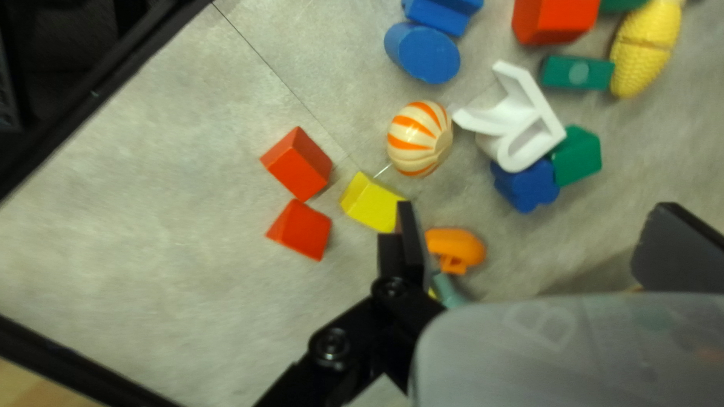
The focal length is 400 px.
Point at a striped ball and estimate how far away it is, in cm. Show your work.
Pixel: (419, 139)
Edges: (419, 177), (420, 100)
Apparent size = √((420 - 419)² + (177 - 100)²) = 77 px
Real size ≈ 5.4 cm
Depth = focal length · real size / apparent size = 400 · 5.4 / 77 = 28.1 cm
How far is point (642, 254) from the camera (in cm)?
14.9
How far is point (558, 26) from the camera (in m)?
0.265
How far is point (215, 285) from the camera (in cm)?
35.9
